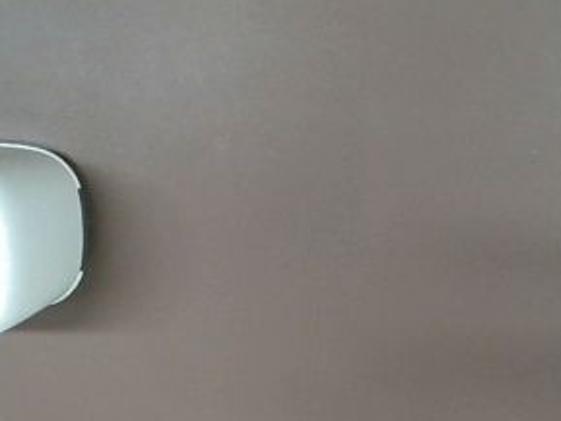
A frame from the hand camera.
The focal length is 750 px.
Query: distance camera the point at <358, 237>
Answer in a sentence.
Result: Relative to the camera, the point at <358, 237> sits at a depth of 63.8 centimeters.
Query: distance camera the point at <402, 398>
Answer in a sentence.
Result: Relative to the camera, the point at <402, 398> sits at a depth of 65.0 centimeters.
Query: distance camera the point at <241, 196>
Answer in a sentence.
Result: Relative to the camera, the point at <241, 196> sits at a depth of 64.1 centimeters.
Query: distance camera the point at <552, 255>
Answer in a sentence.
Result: Relative to the camera, the point at <552, 255> sits at a depth of 63.0 centimeters.
